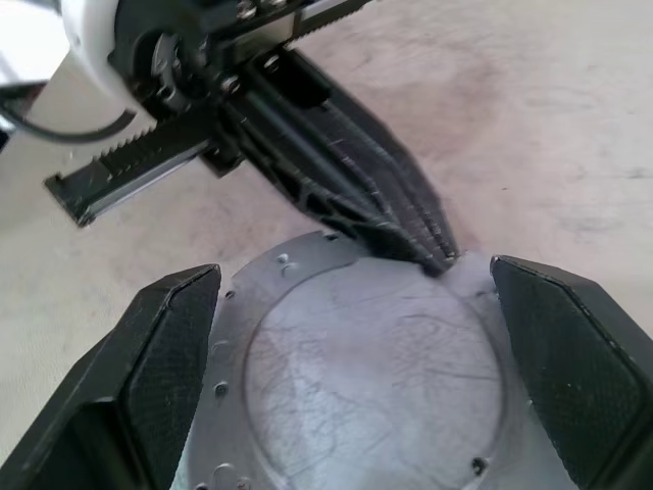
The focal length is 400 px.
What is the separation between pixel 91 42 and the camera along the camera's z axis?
0.107 metres

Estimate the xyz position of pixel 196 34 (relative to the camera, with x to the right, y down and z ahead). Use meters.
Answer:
(-0.030, -0.050, 0.095)

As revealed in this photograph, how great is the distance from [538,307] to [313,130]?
66 millimetres

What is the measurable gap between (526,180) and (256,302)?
12.4 cm

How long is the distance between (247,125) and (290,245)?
0.034 meters

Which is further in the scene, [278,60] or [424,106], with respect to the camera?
[424,106]

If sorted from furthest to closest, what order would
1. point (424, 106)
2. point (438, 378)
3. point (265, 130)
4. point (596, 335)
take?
point (424, 106)
point (265, 130)
point (438, 378)
point (596, 335)

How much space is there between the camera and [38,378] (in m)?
0.131

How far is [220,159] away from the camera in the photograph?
13.5cm

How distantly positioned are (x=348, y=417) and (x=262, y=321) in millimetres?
30

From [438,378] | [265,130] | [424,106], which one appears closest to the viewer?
[438,378]

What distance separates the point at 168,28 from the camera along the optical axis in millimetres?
99

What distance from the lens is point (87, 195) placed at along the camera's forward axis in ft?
0.345

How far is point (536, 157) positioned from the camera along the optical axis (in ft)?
0.560

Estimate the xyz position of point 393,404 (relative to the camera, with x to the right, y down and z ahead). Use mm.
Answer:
(15, 33, 83)

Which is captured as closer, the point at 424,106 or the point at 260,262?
the point at 260,262

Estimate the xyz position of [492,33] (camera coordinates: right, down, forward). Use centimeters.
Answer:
(10.3, -12.8, 24.1)

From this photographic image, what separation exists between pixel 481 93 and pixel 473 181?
66 millimetres

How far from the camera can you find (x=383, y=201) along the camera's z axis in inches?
3.98

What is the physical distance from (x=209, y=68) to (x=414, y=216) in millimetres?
65

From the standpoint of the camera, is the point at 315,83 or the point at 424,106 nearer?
the point at 315,83

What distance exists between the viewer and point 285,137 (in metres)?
0.105

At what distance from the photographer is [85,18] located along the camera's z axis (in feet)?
0.334
